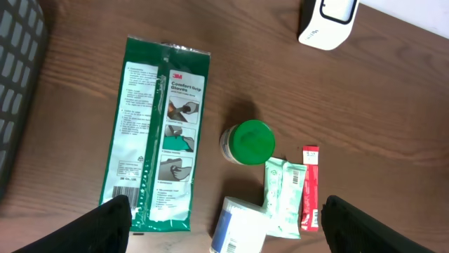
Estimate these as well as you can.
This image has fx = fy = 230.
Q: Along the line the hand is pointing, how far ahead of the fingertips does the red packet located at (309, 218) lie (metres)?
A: 0.232
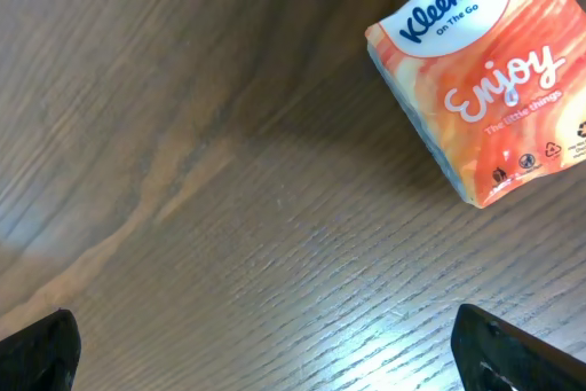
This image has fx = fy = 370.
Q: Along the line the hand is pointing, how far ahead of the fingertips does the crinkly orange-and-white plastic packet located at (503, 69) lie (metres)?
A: 0.046
